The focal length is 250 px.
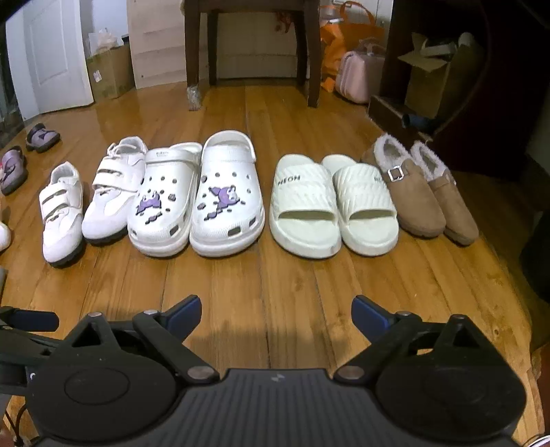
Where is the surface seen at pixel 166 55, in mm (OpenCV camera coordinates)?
(-524, -878, 951)

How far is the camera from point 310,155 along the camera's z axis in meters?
0.61

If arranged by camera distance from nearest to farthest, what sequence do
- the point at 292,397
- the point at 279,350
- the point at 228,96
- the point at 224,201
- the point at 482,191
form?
the point at 292,397 → the point at 279,350 → the point at 224,201 → the point at 482,191 → the point at 228,96

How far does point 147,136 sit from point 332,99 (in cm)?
70.8

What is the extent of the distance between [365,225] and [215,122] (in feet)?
1.87

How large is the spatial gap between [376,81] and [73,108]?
146.2cm

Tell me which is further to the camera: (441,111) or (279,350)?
(441,111)

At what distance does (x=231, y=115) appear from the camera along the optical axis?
757mm

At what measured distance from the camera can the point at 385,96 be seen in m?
0.78

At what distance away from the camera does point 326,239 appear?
0.35 m

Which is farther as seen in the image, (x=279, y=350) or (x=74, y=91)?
(x=74, y=91)

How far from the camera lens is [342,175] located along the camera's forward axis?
382mm

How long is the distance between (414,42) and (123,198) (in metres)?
0.91

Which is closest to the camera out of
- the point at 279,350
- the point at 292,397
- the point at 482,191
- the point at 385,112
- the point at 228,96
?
the point at 292,397

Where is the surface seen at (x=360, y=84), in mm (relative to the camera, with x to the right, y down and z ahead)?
(323, -584, 832)

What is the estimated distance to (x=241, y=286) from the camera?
1.098 ft

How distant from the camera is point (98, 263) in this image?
13.90 inches

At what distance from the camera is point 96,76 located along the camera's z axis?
2.840 feet

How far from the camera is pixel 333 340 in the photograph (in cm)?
28.8

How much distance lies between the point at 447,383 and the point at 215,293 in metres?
0.31

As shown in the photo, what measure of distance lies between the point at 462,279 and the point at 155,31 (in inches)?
57.03

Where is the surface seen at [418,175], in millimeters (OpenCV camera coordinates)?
(240, -105, 384)

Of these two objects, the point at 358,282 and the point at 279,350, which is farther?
the point at 358,282
